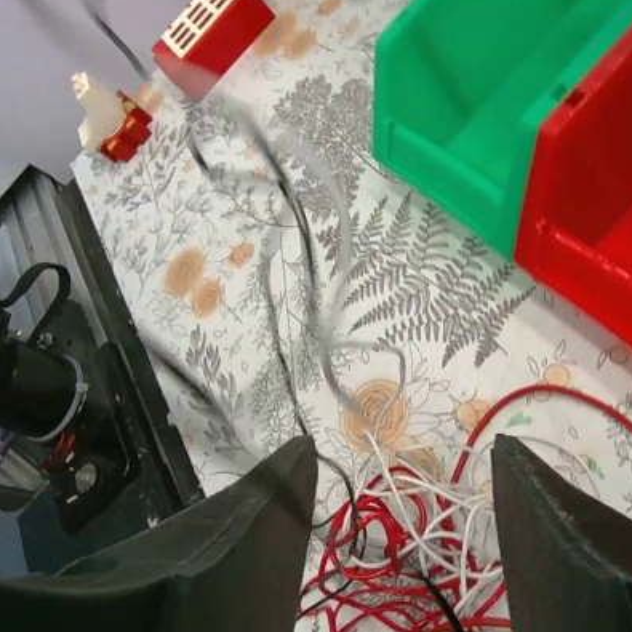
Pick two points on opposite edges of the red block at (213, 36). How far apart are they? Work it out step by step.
Actual size ≈ 6.2 cm
Endpoints: (185, 10), (237, 58)
Size in pixels = sqrt((237 - 185)^2 + (58 - 10)^2) = 71 px
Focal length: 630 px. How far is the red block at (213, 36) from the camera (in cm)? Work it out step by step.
Distance from the camera = focal length * actual size / size in pixels = 630 * 6.2 / 71 = 55.0 cm
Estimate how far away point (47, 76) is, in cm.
59.3
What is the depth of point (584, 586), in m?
0.072
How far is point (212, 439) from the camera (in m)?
0.385
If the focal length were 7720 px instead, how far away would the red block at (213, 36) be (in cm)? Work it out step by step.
Distance from the camera = focal length * actual size / size in pixels = 7720 * 6.2 / 71 = 674.1 cm
